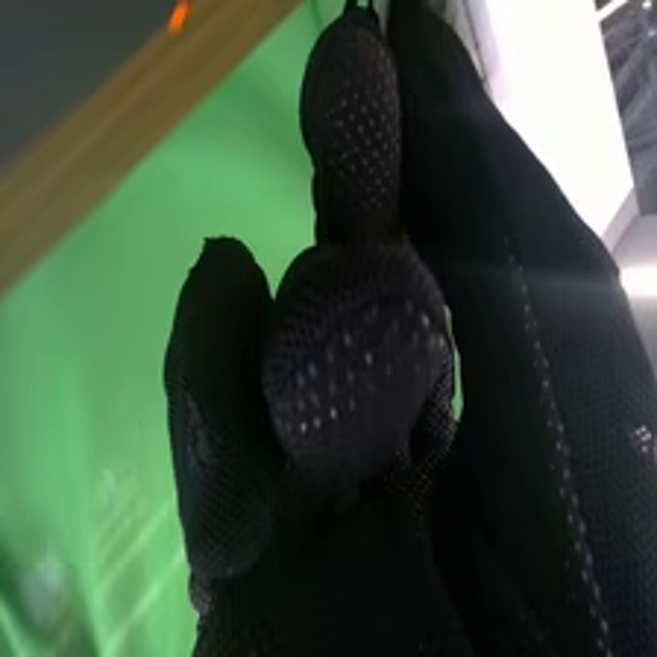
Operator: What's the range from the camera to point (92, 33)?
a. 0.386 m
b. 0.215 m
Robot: b. 0.215 m
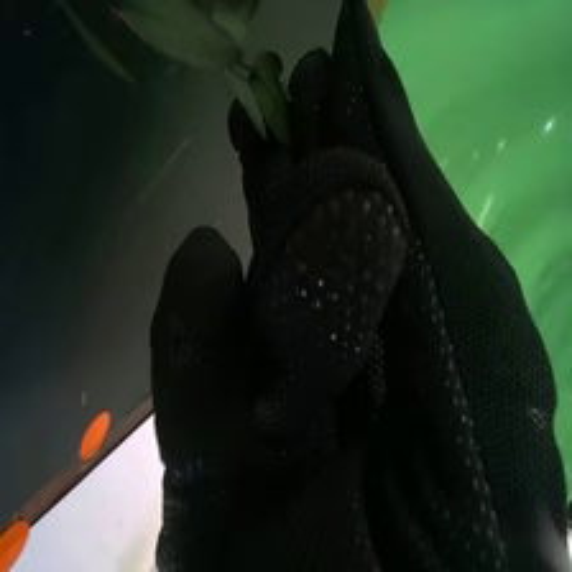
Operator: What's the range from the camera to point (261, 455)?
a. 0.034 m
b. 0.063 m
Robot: b. 0.063 m
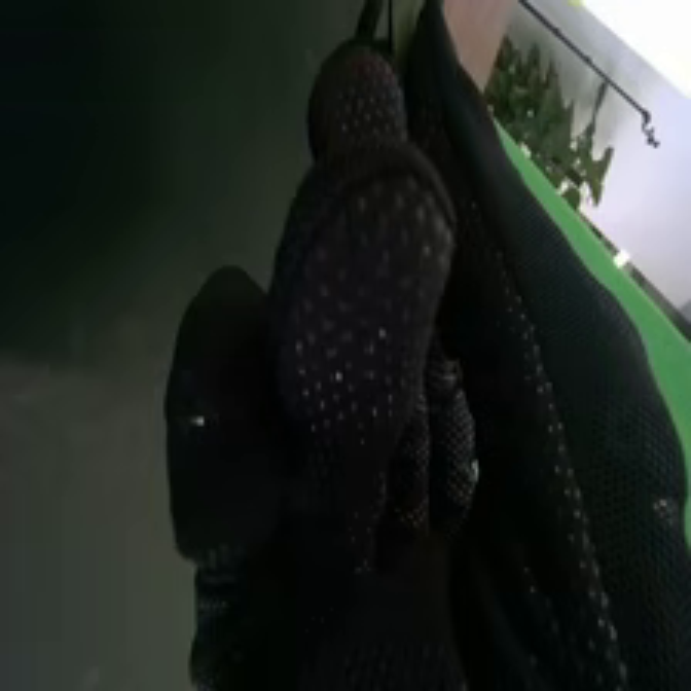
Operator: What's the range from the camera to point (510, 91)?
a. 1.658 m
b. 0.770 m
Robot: a. 1.658 m
